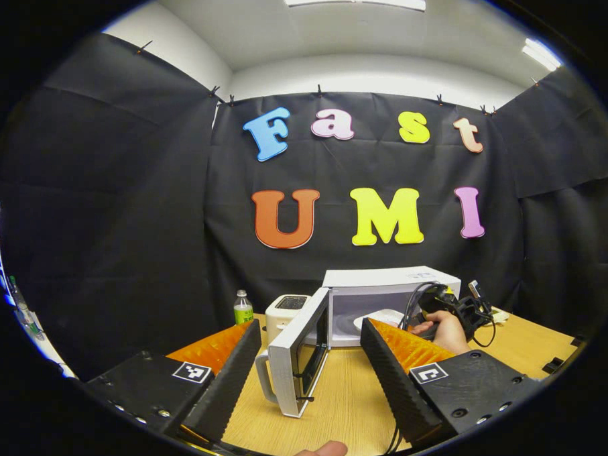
How much distance lies between the point at (384, 373) and the point at (482, 117), point to point (mm)? Return JSON.

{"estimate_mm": 1686}

What is the distance between the camera and the point at (384, 379) (mm)? Return JSON.

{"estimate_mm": 81}

In terms of distance to the camera, which is greater: the point at (266, 76) or the point at (409, 262)? Return JSON.

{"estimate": "point at (266, 76)"}

